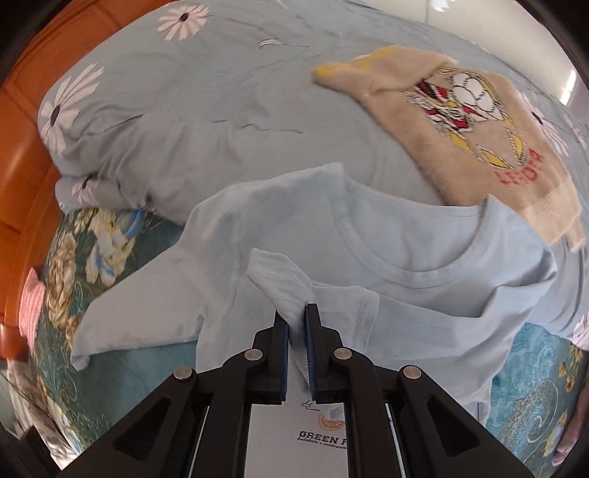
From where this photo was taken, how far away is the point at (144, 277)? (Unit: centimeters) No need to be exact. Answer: 26 centimeters
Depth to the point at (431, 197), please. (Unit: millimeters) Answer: 178 millimeters
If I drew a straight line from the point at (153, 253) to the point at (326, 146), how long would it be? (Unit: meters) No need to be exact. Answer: 0.26 meters
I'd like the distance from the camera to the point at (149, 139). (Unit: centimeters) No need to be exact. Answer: 22 centimeters
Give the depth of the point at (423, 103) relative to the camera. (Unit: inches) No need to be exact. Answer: 9 inches
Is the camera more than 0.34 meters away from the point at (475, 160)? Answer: no
